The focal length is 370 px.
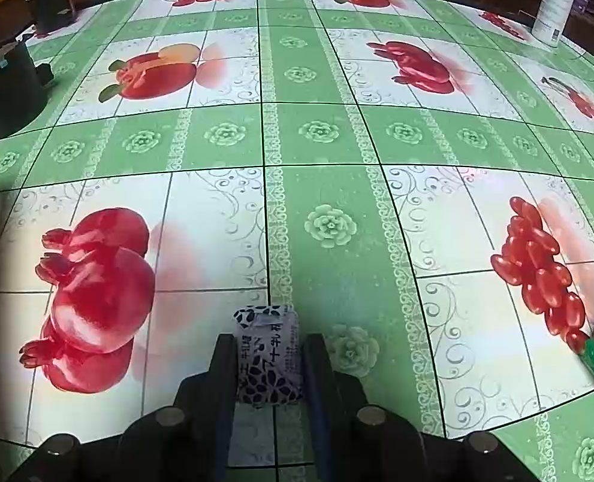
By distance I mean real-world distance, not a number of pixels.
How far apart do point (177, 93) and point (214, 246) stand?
0.131 m

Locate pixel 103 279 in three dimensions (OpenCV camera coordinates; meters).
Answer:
(-0.082, 0.016, 0.141)

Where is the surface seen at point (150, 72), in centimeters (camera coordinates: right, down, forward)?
(-10.9, -12.9, 24.2)

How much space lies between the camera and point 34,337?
122 millimetres

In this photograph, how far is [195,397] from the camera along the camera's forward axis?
0.088 meters

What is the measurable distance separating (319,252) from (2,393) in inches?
5.92

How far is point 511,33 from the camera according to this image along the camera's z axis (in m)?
0.379

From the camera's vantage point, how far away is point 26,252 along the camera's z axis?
0.476 feet

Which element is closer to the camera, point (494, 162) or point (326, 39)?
point (494, 162)

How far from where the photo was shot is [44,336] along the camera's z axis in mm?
123

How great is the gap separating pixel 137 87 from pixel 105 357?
0.636ft

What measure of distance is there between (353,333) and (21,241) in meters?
0.164

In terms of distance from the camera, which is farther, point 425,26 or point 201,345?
point 425,26

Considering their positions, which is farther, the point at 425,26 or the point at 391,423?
the point at 425,26

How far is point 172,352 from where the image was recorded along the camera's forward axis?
0.126 metres

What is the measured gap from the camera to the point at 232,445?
109mm

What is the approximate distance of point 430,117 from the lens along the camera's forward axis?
22.3 centimetres

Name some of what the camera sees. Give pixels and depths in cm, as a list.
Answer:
- green-checked desk (334, 134): 20.4 cm
- black pot (4, 92): 17.8 cm
- small black-and-white patterned candy (266, 355): 11.8 cm
